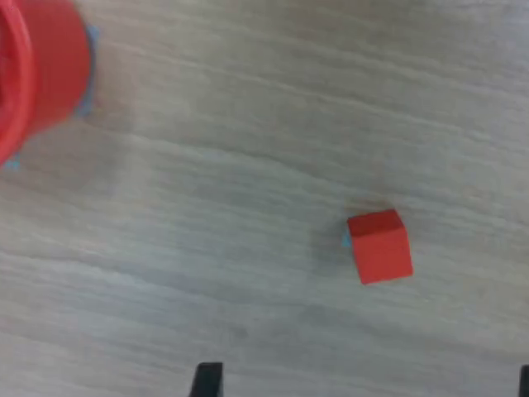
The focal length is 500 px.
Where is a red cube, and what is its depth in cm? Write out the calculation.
Pixel: (378, 235)
Endpoints: (374, 212), (387, 280)
Apparent size = √((387 − 374)² + (280 − 212)²) = 69 px
True size ≈ 3.4 cm
Depth = focal length × true size / apparent size = 500 × 3.4 / 69 = 24.6 cm
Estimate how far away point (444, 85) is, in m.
0.240
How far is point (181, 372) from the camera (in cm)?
29.9
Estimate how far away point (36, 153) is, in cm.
26.1
